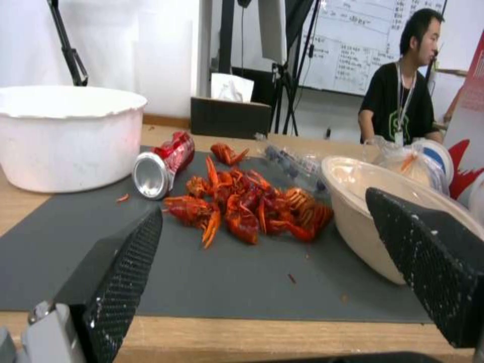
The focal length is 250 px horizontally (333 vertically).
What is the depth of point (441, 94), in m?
2.62
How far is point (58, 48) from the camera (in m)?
0.70
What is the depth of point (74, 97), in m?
0.48
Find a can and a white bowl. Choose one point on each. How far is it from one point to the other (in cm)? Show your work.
Can: at (157, 168), depth ≈ 35.3 cm
White bowl: at (71, 139), depth ≈ 32.4 cm
Difference in the image plane ≈ 10.9 cm
Depth difference = 35.3 - 32.4 = 2.9 cm
Straight-line distance = √(difference in the image plane² + depth difference²) = √(10.9² + 2.9²) = 11.3 cm
